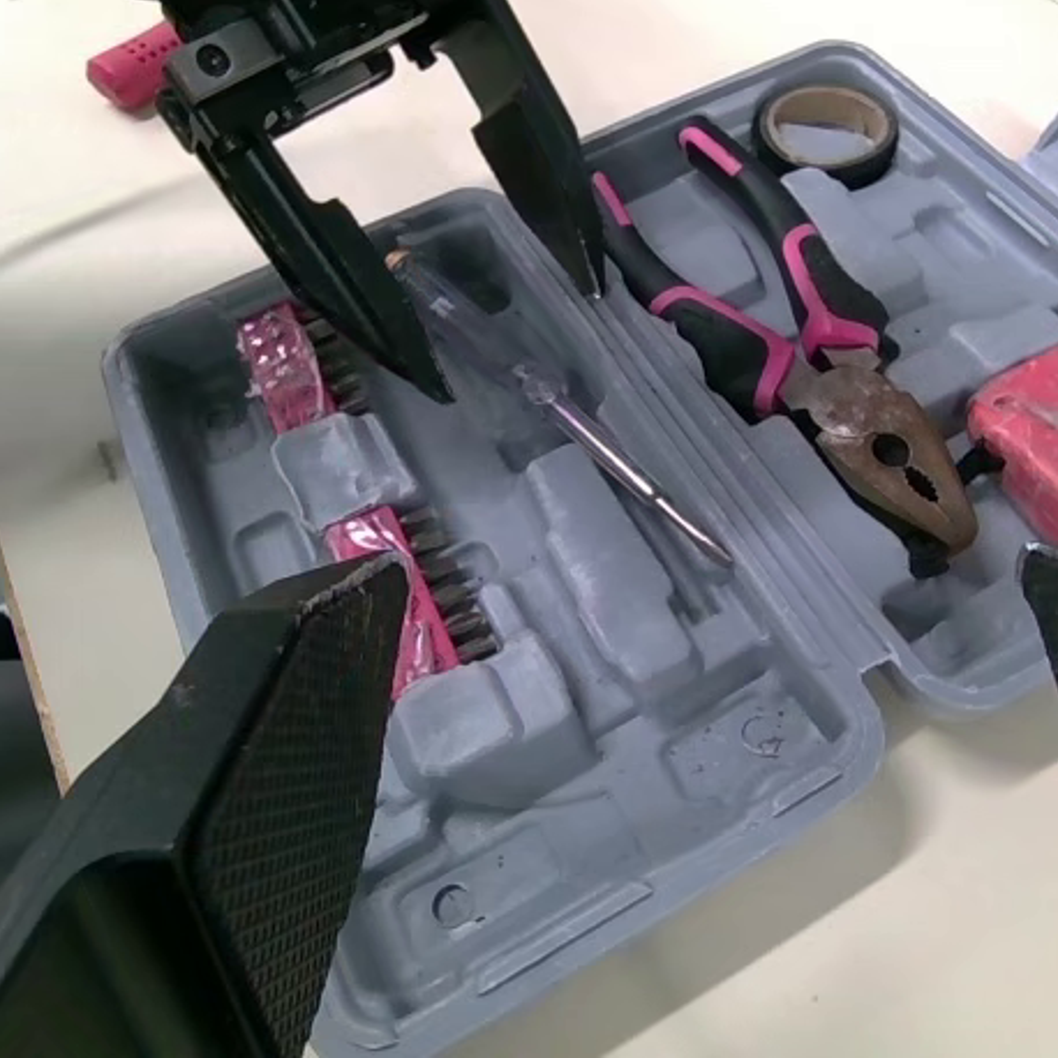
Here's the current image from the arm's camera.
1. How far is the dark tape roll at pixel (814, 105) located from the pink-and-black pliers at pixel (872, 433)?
0.130 metres.
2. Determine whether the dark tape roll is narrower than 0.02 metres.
Nope.
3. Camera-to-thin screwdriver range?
0.243 metres.
